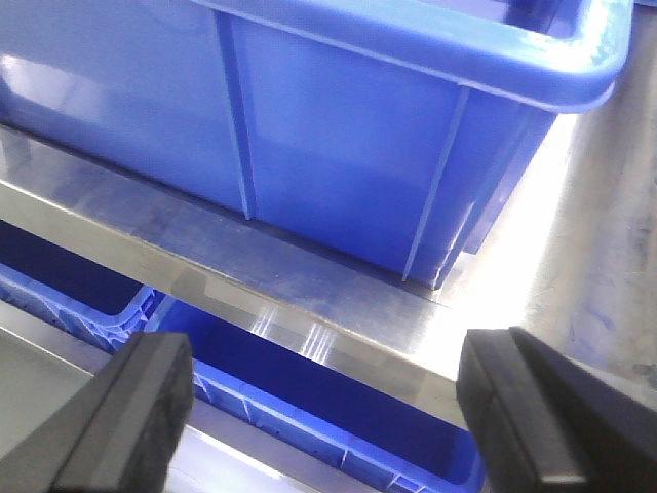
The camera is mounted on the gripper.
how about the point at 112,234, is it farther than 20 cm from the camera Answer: yes
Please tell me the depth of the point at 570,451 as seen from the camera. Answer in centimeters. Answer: ~7.9 cm
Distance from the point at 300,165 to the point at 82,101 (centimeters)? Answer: ~14.3 cm
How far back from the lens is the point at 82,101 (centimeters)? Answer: ~30.1 cm
